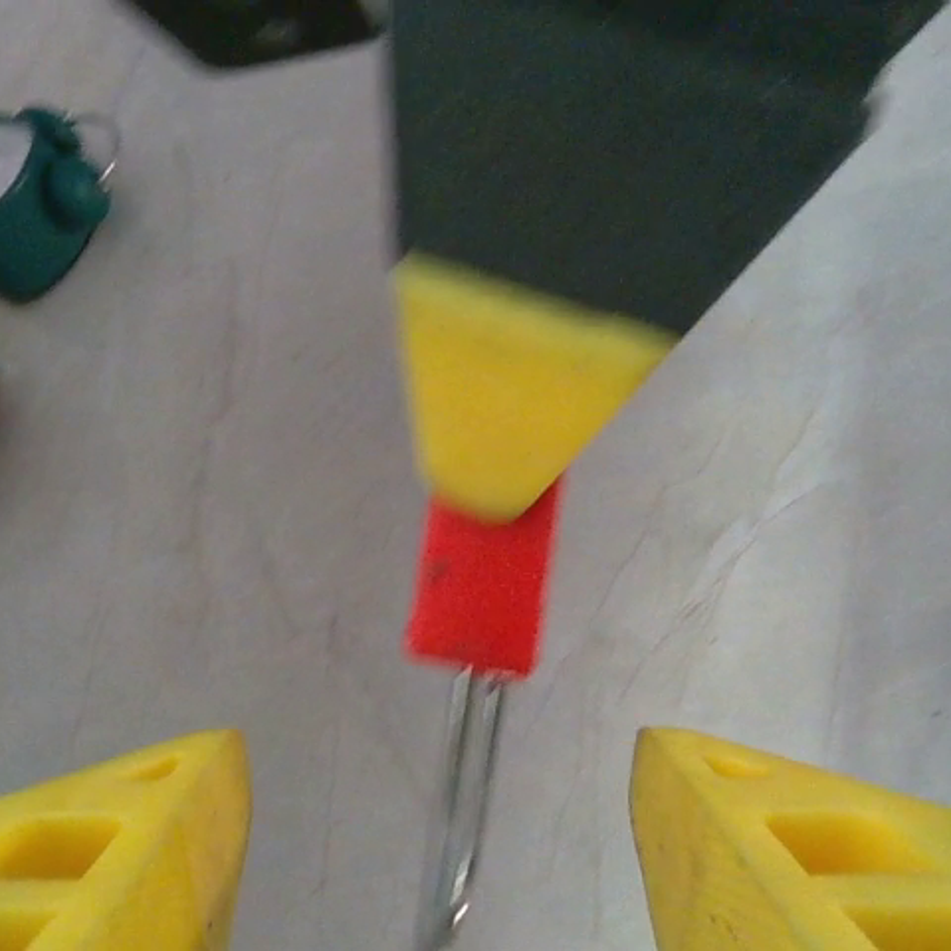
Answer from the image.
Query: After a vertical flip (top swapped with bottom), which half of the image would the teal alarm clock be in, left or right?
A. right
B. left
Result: B.
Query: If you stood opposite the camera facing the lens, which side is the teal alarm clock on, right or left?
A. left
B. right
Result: B.
